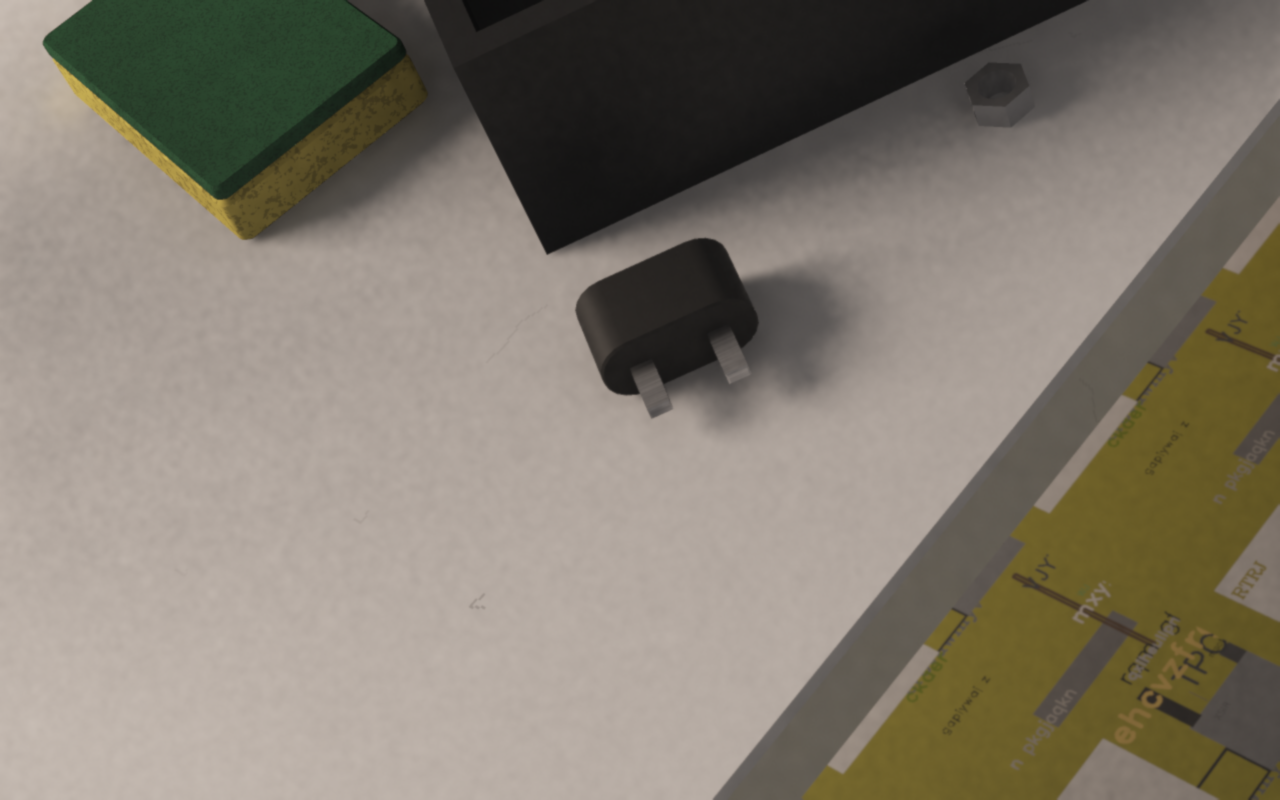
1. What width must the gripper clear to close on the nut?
1.6 centimetres
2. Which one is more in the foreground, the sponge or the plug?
the plug
